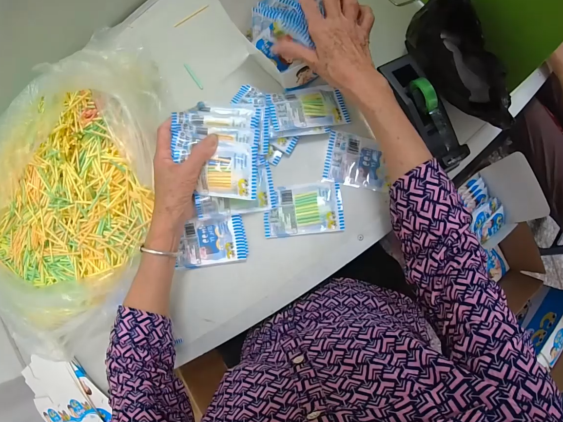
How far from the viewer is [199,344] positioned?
0.404 meters

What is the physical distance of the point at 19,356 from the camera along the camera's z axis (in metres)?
0.472

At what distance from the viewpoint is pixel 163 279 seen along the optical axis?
13.37 inches

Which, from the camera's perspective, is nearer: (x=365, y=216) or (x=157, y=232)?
(x=157, y=232)

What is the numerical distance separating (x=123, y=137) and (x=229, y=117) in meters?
0.177

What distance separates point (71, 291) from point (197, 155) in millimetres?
304

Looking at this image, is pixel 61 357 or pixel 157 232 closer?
pixel 157 232

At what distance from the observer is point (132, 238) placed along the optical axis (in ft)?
1.337

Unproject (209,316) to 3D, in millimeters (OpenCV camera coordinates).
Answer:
(-101, 153, 405)

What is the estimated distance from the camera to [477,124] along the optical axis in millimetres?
358

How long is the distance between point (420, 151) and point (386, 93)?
70mm

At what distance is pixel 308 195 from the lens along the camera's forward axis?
39.2 centimetres

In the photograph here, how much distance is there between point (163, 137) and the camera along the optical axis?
0.344 metres

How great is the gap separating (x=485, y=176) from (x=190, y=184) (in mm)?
611

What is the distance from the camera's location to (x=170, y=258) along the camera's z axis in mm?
346

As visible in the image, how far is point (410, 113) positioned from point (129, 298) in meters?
0.407

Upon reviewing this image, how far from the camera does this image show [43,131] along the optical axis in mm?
365

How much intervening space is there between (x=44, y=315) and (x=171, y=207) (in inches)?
12.82

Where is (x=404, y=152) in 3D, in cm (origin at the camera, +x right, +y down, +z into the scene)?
(12.9, -6.0, 28.8)

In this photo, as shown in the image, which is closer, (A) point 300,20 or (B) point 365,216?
(A) point 300,20

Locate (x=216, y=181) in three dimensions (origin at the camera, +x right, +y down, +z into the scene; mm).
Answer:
(-80, -36, 361)
